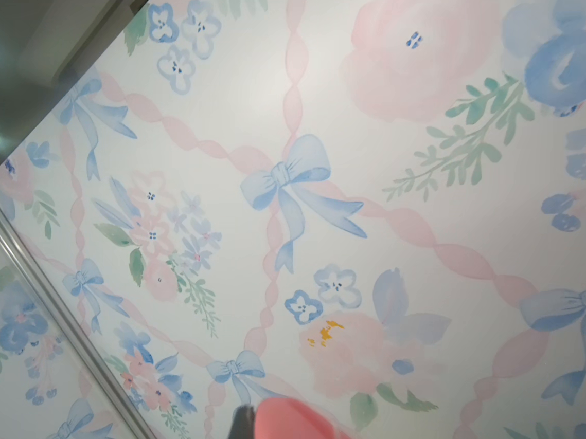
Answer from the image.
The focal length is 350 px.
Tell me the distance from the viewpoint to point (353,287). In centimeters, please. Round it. 52
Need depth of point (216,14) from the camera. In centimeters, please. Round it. 44
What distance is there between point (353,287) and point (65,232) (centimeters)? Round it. 61
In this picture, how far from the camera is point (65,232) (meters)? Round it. 0.70
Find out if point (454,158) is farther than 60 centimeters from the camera no
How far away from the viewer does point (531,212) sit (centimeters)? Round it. 40
